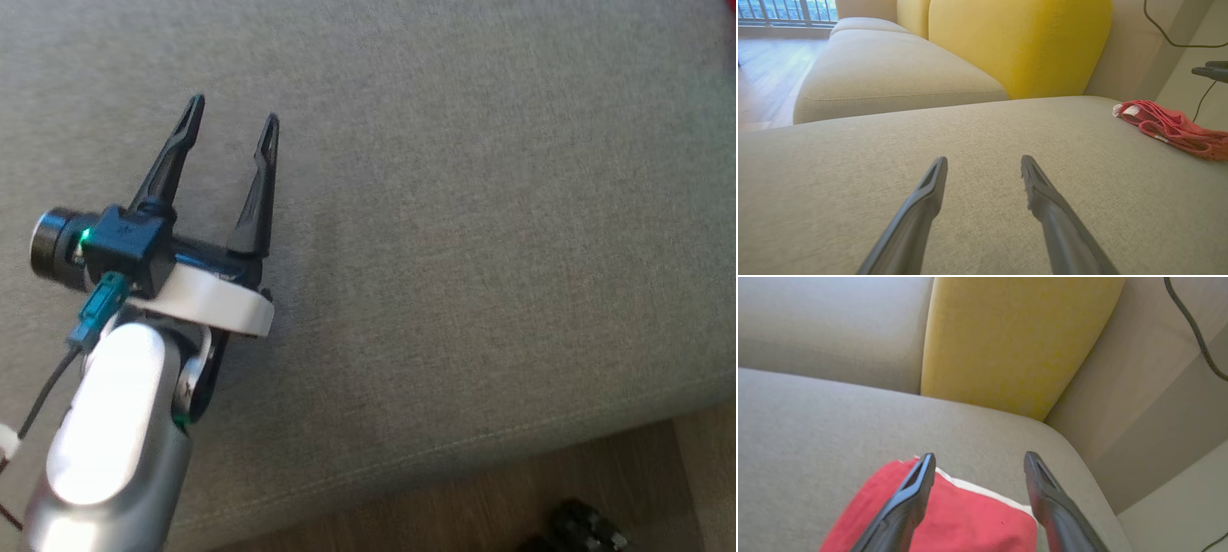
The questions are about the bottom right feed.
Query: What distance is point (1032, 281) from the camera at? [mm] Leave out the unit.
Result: 353
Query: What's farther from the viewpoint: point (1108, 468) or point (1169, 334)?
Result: point (1108, 468)
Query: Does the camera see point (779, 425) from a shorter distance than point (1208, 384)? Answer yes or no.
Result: Yes.
